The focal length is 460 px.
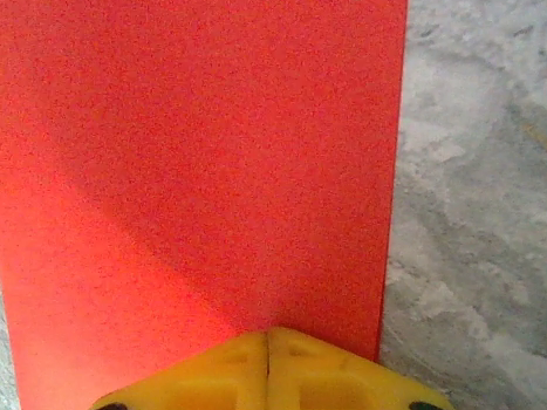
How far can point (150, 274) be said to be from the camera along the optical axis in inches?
4.35

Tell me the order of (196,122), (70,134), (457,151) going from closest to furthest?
(457,151), (196,122), (70,134)

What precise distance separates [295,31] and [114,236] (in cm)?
7.2

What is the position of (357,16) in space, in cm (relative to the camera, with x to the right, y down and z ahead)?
(1.2, -2.8, 6.6)

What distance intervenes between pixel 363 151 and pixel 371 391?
3.6cm

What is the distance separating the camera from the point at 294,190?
8.0 centimetres

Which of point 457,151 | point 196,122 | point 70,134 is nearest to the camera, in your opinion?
point 457,151

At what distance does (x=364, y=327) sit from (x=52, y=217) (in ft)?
0.331

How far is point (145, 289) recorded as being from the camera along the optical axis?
4.46 inches

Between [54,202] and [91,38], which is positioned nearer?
[91,38]

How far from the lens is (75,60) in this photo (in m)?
0.106

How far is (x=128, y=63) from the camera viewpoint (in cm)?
9.5

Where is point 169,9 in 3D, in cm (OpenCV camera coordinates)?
(-2.0, -3.7, 8.5)

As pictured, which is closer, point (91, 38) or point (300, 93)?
point (300, 93)

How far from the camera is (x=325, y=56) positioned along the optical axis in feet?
0.229

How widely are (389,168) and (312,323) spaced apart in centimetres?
3.4

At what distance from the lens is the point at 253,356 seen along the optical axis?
0.261 ft

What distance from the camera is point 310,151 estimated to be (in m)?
0.076

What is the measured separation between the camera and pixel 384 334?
8.0 centimetres

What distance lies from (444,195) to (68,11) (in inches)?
3.62

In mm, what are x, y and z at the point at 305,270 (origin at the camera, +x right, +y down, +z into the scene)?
(6, 12, 84)

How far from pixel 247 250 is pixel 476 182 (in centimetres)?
4.4
